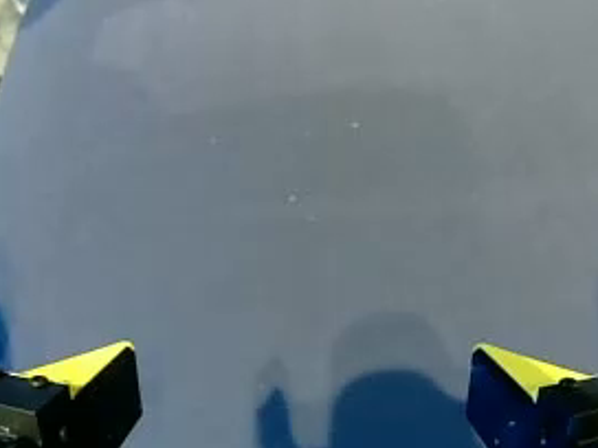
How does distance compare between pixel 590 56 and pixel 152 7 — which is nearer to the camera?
pixel 590 56

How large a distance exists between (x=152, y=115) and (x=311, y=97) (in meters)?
0.126

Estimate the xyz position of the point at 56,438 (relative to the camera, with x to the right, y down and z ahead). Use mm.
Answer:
(-47, 42, 74)

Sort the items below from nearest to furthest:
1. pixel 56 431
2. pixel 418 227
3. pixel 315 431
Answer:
pixel 56 431, pixel 315 431, pixel 418 227

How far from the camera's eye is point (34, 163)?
357mm

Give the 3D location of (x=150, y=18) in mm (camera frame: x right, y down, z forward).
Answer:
(-136, -185, 376)

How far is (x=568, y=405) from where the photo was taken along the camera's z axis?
74 millimetres

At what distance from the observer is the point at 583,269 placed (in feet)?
0.832

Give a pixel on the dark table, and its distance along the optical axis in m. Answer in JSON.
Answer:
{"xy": [385, 84], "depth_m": 0.313}

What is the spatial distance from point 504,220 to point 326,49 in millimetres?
180

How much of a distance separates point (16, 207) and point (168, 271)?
16.7cm

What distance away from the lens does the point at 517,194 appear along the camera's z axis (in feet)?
0.901

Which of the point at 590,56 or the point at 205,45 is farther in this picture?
the point at 205,45

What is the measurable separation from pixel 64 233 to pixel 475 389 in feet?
1.045

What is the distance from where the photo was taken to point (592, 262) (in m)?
0.253

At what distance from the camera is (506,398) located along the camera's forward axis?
0.096 meters

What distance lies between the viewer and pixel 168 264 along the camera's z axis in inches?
12.10

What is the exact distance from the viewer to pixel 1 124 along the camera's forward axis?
38.1cm
